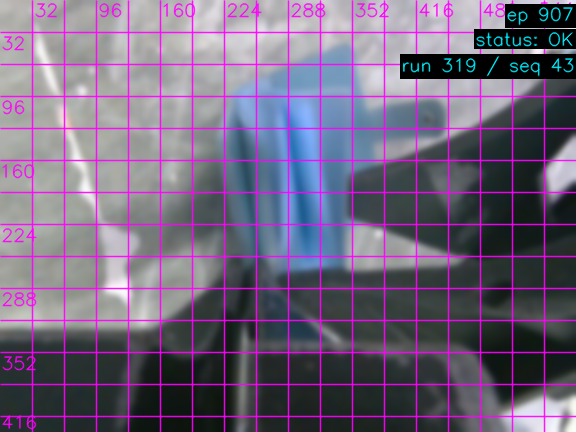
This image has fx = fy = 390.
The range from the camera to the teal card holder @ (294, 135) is 14.8cm.
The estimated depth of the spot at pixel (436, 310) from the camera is 12.1cm.
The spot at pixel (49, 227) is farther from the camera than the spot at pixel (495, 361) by 2.3cm.
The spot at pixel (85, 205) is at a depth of 15.2cm.
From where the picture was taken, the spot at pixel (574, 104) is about 13.5cm away.
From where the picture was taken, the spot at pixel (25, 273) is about 14.3cm away.
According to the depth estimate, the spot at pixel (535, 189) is 15.6cm from the camera.
